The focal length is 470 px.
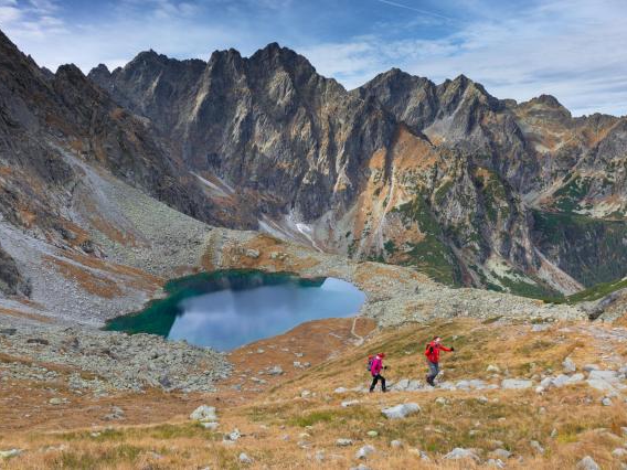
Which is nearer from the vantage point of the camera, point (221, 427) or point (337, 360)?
point (221, 427)

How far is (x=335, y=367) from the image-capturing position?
51.5m

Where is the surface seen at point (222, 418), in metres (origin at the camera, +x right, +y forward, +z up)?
(-5.41, 27.82, -10.92)

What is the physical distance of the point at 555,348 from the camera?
31.0 m

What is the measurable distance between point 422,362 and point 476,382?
344 inches

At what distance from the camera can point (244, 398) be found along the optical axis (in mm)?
50023

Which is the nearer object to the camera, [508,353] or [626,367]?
[626,367]

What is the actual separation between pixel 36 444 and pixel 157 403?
24.4m

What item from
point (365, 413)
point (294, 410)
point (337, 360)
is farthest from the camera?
point (337, 360)

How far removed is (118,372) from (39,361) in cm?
831

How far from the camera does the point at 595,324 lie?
3657 cm

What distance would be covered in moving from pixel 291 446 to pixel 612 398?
46.8 ft

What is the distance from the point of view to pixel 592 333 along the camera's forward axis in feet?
109

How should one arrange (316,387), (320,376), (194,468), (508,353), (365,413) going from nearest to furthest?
(194,468) → (365,413) → (508,353) → (316,387) → (320,376)

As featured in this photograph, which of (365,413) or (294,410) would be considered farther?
(294,410)

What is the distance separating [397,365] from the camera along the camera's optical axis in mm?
38655

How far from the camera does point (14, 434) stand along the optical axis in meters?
23.3

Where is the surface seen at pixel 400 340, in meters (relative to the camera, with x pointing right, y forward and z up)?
(10.07, 54.58, -12.27)

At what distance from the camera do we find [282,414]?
88.9 ft

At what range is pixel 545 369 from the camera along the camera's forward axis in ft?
91.9

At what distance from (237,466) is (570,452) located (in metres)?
10.8

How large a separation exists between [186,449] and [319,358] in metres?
59.9

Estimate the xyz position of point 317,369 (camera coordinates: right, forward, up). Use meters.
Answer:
(0.48, 58.50, -16.74)
